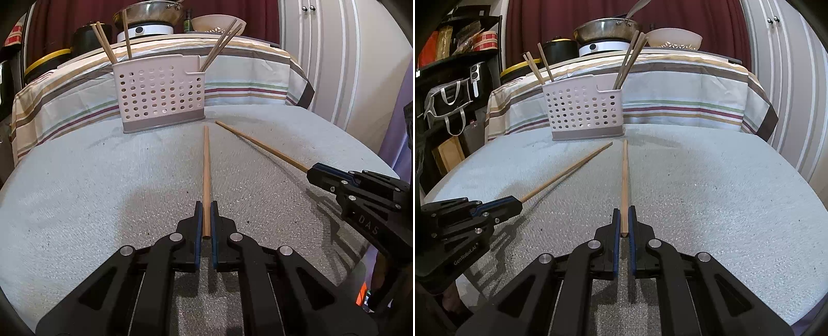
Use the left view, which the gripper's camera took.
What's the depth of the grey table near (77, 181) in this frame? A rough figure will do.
about 17 centimetres
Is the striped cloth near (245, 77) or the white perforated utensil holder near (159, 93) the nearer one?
the white perforated utensil holder
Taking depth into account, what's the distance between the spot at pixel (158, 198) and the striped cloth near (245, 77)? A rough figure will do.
about 52 centimetres
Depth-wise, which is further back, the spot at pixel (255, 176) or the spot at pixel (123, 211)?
the spot at pixel (255, 176)
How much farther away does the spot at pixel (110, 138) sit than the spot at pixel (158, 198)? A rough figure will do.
about 12 centimetres
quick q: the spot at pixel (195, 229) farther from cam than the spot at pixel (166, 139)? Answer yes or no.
no
